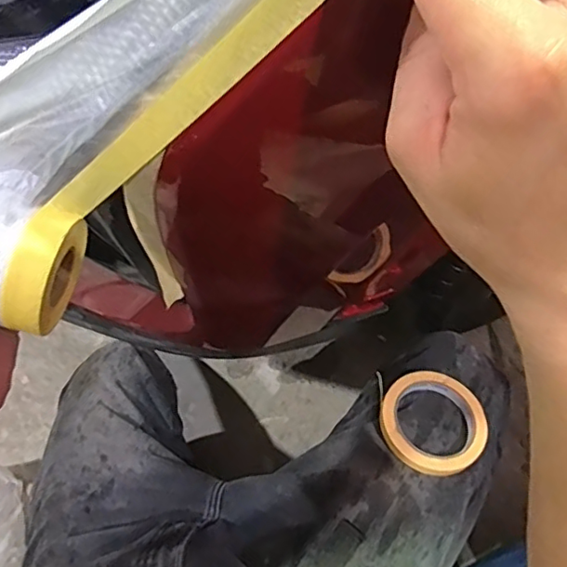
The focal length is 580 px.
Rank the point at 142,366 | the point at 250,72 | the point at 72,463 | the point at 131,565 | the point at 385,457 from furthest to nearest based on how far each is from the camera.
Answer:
the point at 142,366 → the point at 72,463 → the point at 385,457 → the point at 131,565 → the point at 250,72

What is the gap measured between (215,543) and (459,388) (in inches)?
11.17

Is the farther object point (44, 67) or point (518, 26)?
point (44, 67)

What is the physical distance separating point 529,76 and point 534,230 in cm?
4.8

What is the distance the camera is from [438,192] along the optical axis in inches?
7.09

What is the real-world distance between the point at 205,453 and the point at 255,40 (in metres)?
0.742

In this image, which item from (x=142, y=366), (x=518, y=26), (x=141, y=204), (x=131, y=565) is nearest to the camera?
(x=518, y=26)

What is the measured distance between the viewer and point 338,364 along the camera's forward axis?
0.914 meters

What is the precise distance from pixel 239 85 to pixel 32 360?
2.659 feet

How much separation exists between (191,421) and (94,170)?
2.256 ft

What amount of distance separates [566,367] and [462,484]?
16.55 inches

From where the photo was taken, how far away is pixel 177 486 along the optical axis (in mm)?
620

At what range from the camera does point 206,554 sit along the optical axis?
52.5 centimetres

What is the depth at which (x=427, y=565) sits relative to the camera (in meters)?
0.536

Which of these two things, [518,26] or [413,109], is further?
[413,109]

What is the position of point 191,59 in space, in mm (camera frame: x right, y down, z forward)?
(-34, -83, 214)

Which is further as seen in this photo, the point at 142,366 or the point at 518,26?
the point at 142,366

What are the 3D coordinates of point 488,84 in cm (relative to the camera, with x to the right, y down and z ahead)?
(5.1, -5.0, 14.4)

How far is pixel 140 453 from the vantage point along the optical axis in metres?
0.645

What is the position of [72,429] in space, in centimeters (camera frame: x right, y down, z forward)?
(-24.4, 17.0, 67.1)

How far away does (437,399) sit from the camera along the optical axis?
606 millimetres

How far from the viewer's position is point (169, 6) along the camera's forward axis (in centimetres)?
19.8

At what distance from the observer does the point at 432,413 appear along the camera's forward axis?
0.596 metres
